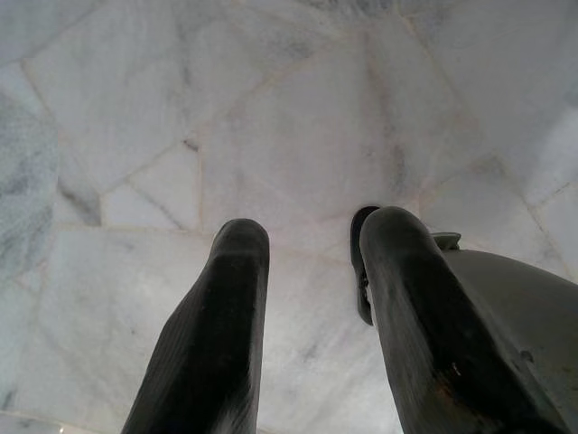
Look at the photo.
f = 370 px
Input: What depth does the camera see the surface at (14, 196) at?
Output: 68.4 centimetres
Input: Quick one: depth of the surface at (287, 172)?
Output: 62.3 centimetres
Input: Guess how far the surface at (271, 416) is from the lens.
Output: 63.7 centimetres
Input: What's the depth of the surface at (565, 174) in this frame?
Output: 58.4 centimetres
